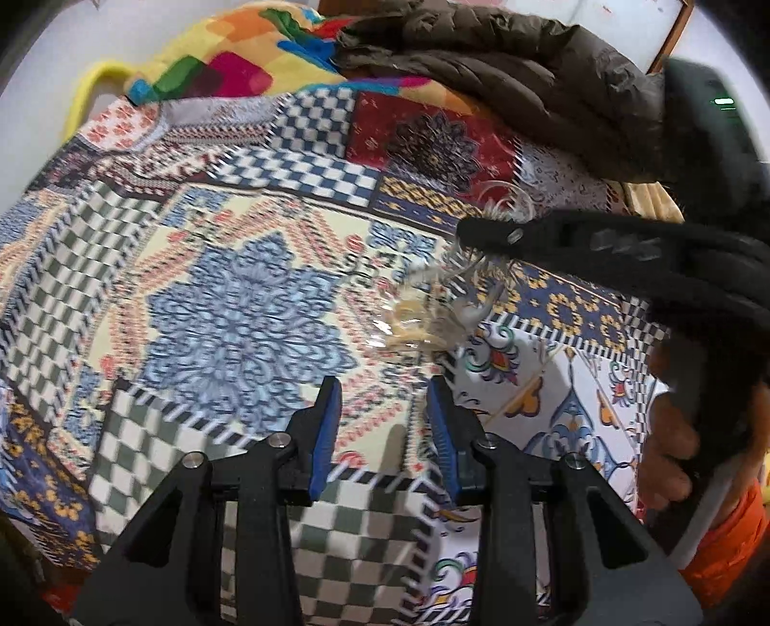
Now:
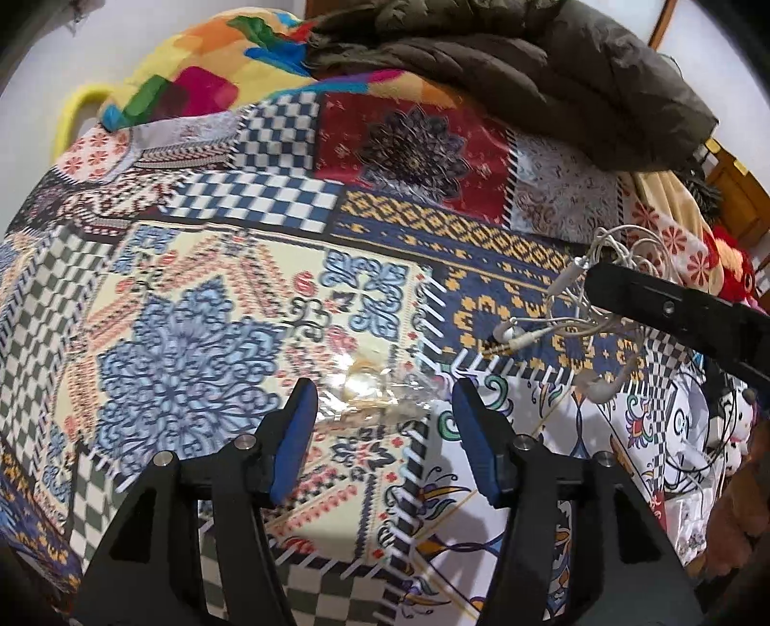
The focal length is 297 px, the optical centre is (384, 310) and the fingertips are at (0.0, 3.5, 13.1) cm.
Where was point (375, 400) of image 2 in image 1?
[415, 334]
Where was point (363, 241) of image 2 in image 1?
[400, 216]
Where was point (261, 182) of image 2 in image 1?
[308, 161]
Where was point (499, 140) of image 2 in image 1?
[507, 146]
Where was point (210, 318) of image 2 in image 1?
[272, 264]
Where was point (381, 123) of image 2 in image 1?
[408, 123]
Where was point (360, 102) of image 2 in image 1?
[392, 103]
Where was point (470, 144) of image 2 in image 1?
[483, 148]
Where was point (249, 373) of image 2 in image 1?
[310, 310]
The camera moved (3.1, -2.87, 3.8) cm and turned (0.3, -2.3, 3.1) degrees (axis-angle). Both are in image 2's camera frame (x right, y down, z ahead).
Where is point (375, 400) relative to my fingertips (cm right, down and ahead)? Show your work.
Same point in image 1: (415, 334)
Lens distortion: small
With the camera's turn undone = (415, 334) rotated by (-0.3, 2.3, -3.1) degrees = (428, 334)
Shift in y = 334 - 400 = -66 px
Pixels from centre = 334 - 310 = 24 px
Depth = (focal length * move down - pixels from centre * move ahead) / shift = (297 * (-2.87) - 24 * 3.8) / (-66) = (-852.39 - 91.2) / (-66) = -943.59 / (-66) = 14.3 cm
Right of the camera: about -0.5 cm
Down from the camera: about 4.5 cm
From the fingertips = (right, down, depth) - fingertips = (-0.5, 4.5, 14.3) - (0.0, 3.5, 13.1) = (-0.5, 1.0, 1.2) cm
Would closing now pinch that exact spot? maybe
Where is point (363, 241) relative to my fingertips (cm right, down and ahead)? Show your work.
Same point in image 1: (400, 216)
Lens distortion: small
With the camera's turn undone = (400, 216) rotated by (-0.3, 2.3, -3.1) degrees = (407, 216)
Shift in x = 407 - 363 = 44 px
Pixels from centre = 407 - 384 = 23 px
Depth = (focal length * move right - pixels from centre * move ahead) / shift = (297 * 3.1 - 23 * 3.8) / 44 = (920.7 - 87.4) / 44 = 833.3 / 44 = 18.9 cm
Right of the camera = (x - centre x) * depth / focal length = (363 - 384) * 18.9 / 297 = -1.3 cm
Down from the camera = (y - centre y) * depth / focal length = (241 - 310) * 18.9 / 297 = -4.4 cm
From the fingertips = (right, down, depth) - fingertips = (-1.3, -4.4, 18.9) - (0.0, 3.5, 13.1) = (-1.3, -7.9, 5.8) cm
Would closing now pinch that exact spot? no
